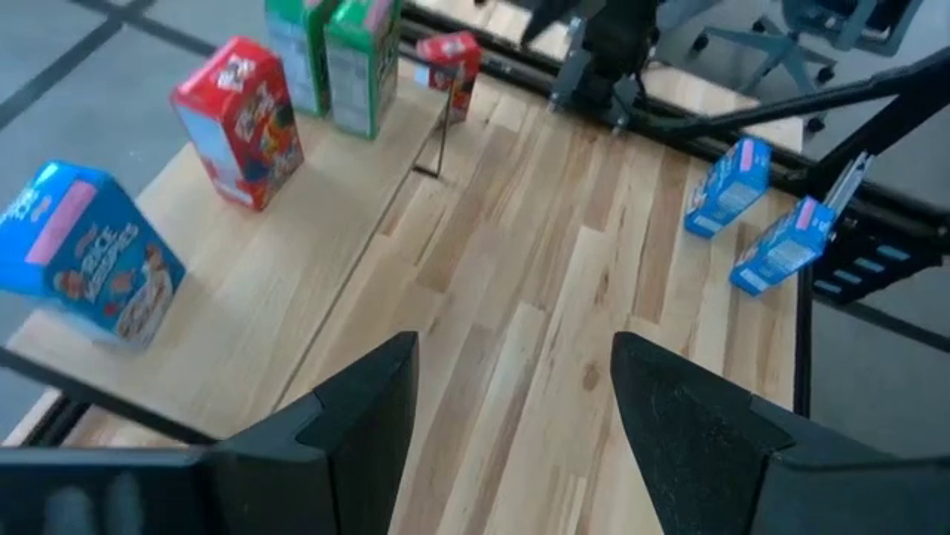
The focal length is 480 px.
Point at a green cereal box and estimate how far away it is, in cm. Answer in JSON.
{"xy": [364, 23], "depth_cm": 37.7}
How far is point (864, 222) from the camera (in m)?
0.745
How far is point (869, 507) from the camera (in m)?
0.045
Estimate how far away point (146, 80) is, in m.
1.658
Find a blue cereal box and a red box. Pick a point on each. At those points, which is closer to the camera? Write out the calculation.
Blue cereal box: pixel (86, 259), depth ≈ 28.5 cm
Red box: pixel (232, 98), depth ≈ 33.0 cm
Comparison: 28.5 < 33.0
Answer: blue cereal box
